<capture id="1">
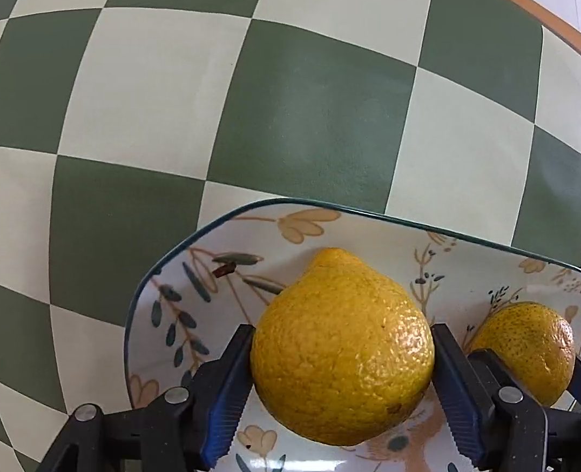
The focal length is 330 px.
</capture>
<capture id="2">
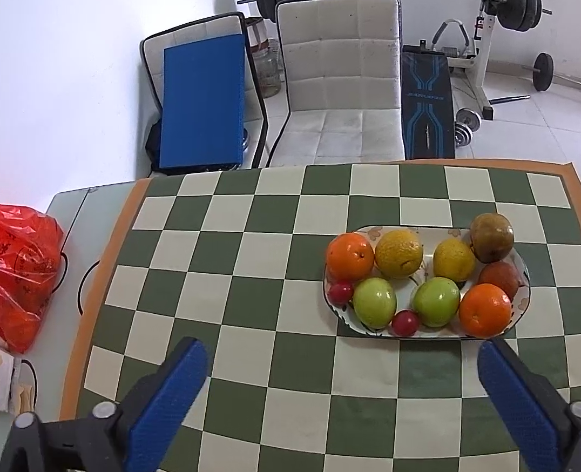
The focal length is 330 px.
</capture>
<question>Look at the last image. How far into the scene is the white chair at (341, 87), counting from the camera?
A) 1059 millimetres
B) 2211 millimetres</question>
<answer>A</answer>
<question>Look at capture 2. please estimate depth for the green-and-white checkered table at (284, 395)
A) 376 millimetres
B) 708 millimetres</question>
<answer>A</answer>
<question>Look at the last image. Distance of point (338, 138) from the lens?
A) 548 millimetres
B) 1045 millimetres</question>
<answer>B</answer>
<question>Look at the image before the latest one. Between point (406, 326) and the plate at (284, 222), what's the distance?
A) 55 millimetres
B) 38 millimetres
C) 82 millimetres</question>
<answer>A</answer>
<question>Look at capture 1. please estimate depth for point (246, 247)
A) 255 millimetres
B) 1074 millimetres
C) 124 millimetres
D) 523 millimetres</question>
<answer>C</answer>
